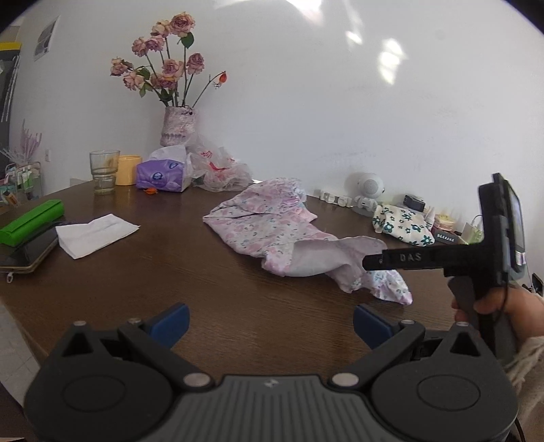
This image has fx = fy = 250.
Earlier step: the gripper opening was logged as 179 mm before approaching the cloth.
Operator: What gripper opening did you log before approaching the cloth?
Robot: The gripper opening was logged as 179 mm.
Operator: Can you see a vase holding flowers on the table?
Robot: Yes, there is one.
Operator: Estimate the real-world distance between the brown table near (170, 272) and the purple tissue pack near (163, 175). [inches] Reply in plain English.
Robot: 14.7 inches or so.
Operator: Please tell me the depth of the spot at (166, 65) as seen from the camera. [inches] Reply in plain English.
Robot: 22.7 inches from the camera.
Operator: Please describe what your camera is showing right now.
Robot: A crumpled, pale patterned cloth lies on a brown table with a vase of flowers, a clear glass and other small items around it, while a black gripper held by a person reaches in from the right and two black gripper fingers show at the bottom.
